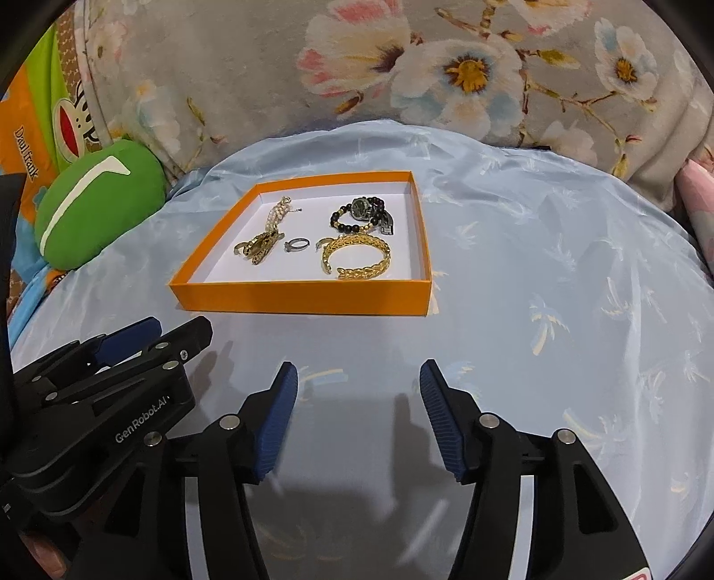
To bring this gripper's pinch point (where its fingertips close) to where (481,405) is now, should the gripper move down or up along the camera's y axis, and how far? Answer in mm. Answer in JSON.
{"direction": "down", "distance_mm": 22}

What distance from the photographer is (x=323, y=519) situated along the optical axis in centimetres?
9.9

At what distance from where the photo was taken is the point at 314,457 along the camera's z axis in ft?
0.406

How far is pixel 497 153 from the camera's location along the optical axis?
0.309m

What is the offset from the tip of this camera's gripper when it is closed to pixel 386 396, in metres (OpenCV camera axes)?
(0.014, 0.017, 0.018)

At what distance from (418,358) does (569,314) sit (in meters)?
0.131

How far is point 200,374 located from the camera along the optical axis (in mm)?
164

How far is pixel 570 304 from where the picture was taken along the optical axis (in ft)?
0.585

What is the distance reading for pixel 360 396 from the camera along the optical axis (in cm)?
14.9

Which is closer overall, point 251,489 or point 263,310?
point 251,489

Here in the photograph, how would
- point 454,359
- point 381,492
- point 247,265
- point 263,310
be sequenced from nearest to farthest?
point 381,492 < point 454,359 < point 263,310 < point 247,265

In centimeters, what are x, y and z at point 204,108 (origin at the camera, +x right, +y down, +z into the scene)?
(-28.7, -35.5, 36.0)

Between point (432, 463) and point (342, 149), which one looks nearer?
point (432, 463)

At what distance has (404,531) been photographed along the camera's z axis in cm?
9.2

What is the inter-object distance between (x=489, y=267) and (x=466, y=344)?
0.289ft

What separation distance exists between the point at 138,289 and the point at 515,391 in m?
0.373

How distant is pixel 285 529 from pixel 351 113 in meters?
0.507

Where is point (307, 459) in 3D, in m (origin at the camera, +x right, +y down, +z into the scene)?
(-0.027, 0.082, 0.123)

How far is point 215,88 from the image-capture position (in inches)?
13.02

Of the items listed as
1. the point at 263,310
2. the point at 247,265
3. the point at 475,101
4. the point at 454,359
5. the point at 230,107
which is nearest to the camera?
the point at 454,359

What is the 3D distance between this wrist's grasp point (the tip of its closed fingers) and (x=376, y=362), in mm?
36

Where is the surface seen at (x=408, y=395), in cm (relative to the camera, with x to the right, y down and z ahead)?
(2.8, 5.3, 14.6)

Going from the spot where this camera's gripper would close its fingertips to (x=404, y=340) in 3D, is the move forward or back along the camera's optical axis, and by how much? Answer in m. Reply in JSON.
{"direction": "forward", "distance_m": 0.045}

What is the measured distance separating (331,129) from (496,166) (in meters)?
0.278

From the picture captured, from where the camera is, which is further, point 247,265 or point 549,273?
point 247,265

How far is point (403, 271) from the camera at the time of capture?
8.76 inches

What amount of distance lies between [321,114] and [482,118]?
270mm
